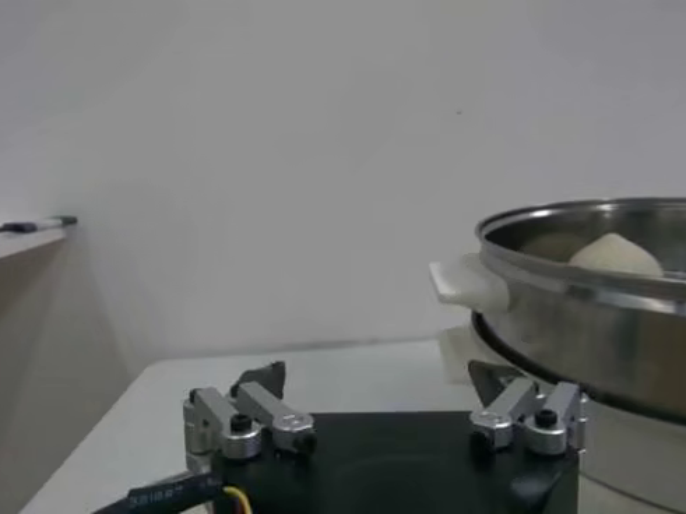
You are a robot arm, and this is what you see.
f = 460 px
What's the depth of the spot at x=387, y=359 in this frame?

~63.2 centimeters

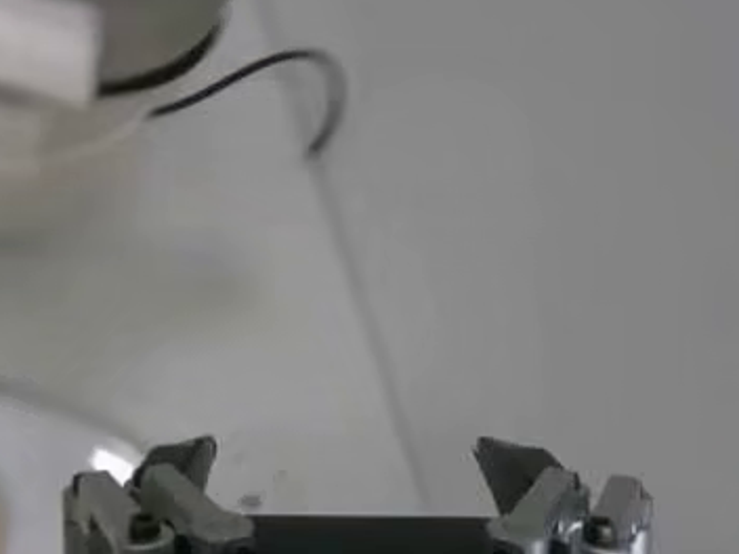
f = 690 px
What's the depth of the spot at x=150, y=145 in this frame?

~45.8 centimeters

